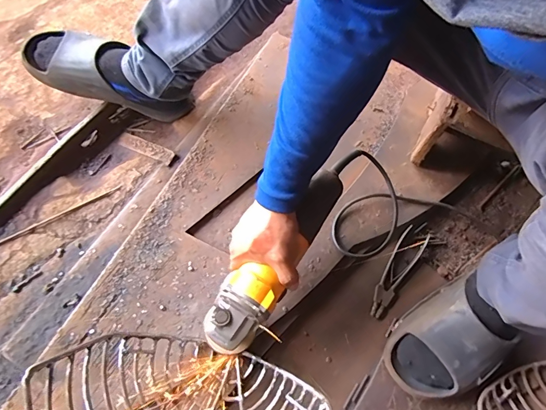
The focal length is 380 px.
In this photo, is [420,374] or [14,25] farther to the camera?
[14,25]

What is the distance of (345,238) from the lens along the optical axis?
592 mm

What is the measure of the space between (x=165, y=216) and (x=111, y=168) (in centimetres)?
16.0

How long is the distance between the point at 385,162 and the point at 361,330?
0.290m

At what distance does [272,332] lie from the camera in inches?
20.62

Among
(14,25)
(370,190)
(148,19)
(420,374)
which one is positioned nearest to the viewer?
(420,374)

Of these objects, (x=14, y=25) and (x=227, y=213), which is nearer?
(x=227, y=213)

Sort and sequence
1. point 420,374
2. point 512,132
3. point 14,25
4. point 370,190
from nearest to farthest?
point 512,132
point 420,374
point 370,190
point 14,25

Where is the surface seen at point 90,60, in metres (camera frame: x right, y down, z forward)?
(-0.293, -0.233, 0.618)

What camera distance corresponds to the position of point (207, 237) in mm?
590

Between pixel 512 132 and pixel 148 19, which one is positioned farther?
pixel 148 19

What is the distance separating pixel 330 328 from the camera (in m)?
0.551

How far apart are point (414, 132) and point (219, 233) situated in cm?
39.7

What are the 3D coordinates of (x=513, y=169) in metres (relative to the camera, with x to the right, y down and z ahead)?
(0.441, -0.065, 0.669)

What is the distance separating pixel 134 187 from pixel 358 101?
411 millimetres

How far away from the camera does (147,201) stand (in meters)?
0.620

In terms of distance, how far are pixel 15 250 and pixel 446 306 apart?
0.629 meters

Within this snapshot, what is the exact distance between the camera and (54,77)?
626 millimetres

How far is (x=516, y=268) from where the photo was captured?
377mm

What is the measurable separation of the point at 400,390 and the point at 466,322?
130mm

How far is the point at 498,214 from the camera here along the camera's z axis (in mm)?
642

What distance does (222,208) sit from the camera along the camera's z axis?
2.004 feet

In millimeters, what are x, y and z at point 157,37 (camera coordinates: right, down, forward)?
(-165, -241, 548)
